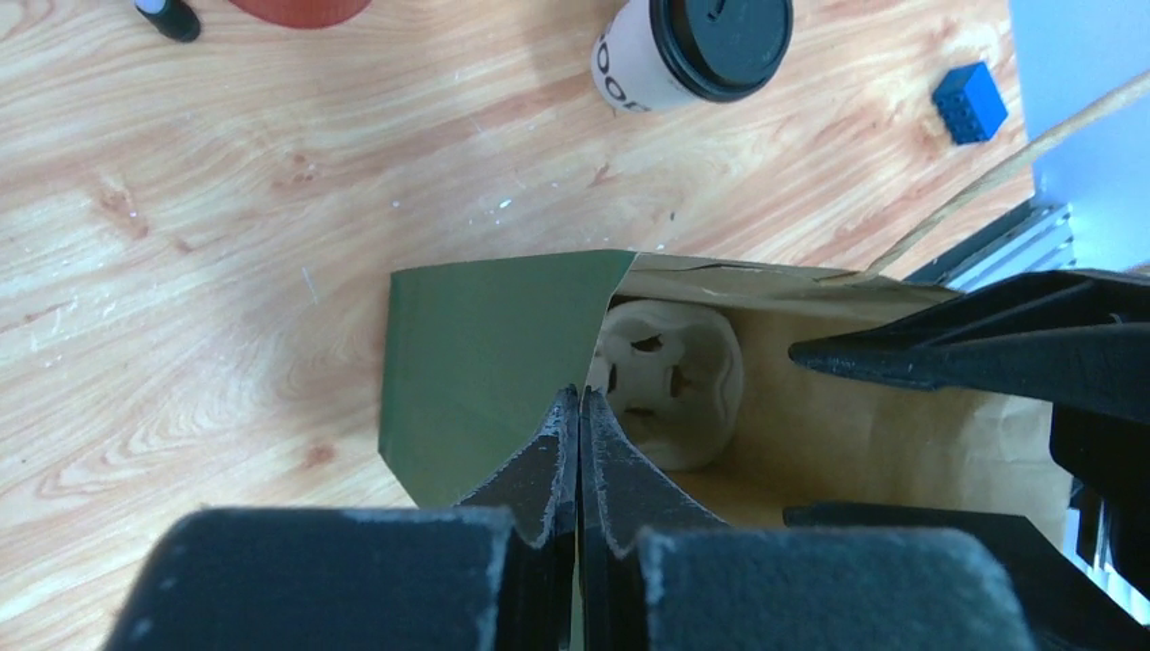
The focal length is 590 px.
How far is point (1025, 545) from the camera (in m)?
0.173
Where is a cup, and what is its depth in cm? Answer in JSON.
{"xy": [684, 50], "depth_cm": 30.8}
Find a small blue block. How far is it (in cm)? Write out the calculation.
Location: (968, 101)
Edges: (952, 69), (988, 140)
Size in the image = sqrt((988 - 952)^2 + (140 - 69)^2) = 80 px
Physical size ≈ 7.5 cm
Depth = focal length * physical size / size in the image = 590 * 7.5 / 80 = 55.3 cm
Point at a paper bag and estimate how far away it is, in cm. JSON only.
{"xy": [492, 322], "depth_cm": 21.0}
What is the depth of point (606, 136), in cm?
41.9
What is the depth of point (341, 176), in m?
0.347
